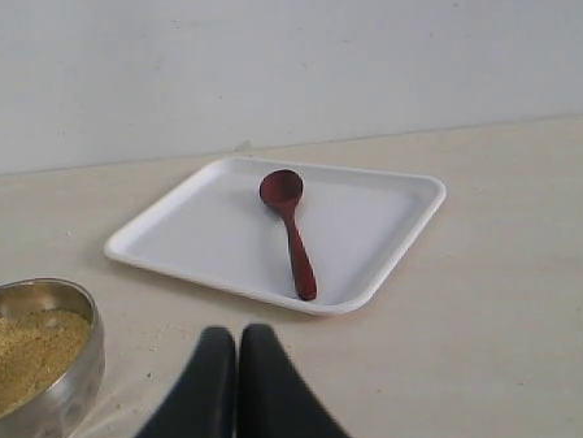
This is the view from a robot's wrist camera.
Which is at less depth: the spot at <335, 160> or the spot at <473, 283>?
the spot at <473, 283>
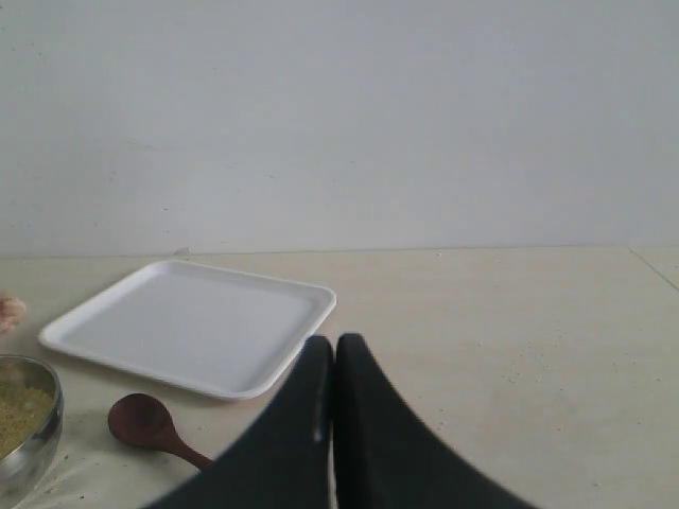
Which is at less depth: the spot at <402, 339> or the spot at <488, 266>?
the spot at <402, 339>
